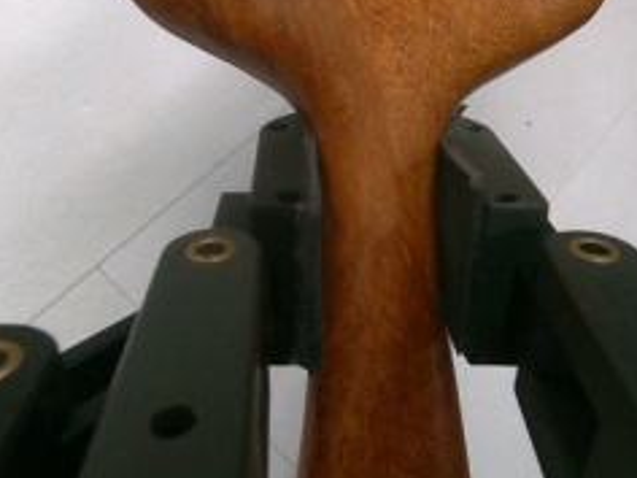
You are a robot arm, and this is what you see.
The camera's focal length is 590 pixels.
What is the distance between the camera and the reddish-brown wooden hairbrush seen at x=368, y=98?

4.0 inches.

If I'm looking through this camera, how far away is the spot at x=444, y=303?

3.8 inches.

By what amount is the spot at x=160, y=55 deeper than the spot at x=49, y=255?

1.2 inches.

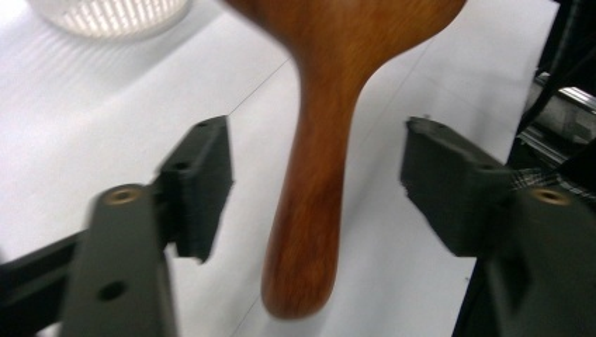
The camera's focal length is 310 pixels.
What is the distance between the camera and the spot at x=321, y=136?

4.0 inches.

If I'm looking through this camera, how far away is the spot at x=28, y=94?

7.9 inches.

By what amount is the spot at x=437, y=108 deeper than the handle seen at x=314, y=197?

6.5 inches.

